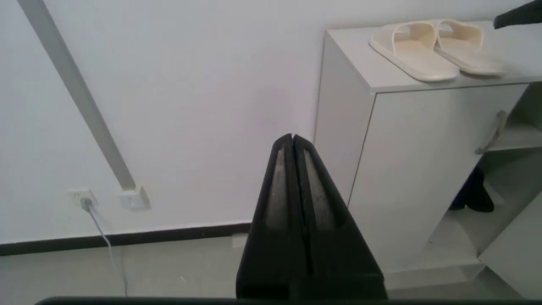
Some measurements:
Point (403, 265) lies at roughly 751 mm from the camera.
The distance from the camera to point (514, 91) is 387 mm.
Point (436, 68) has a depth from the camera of 363 mm.
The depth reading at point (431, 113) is 388 mm.
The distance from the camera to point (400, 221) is 579 mm.
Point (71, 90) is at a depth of 532 mm.
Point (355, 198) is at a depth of 495 mm.
